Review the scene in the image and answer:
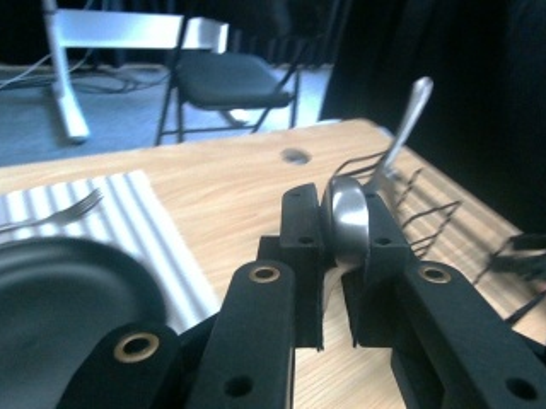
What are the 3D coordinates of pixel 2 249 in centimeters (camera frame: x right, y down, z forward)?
(-24.6, 4.1, 34.9)

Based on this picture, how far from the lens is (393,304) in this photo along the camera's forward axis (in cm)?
8.0

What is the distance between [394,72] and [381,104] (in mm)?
153

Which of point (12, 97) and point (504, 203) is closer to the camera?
point (504, 203)

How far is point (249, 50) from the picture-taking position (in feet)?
7.677

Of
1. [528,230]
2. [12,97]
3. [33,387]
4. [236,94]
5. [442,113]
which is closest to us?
[33,387]

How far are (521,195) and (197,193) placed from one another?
1.292 m

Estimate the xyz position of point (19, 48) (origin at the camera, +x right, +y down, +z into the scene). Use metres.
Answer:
(-1.242, -0.767, 1.878)

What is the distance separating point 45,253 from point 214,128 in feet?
4.772

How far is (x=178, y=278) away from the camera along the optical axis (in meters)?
0.399

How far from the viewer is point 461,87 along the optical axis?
1.425m

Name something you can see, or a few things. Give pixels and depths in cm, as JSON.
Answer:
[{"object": "plate", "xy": [26, 299], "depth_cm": 34.1}]

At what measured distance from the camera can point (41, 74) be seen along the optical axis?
1.970 meters

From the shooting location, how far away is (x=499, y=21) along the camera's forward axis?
1.254 metres

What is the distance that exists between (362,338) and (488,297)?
1.500 ft

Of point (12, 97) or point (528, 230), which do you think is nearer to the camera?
point (528, 230)

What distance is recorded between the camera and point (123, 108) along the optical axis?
1844 mm

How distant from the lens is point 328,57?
273.7 centimetres
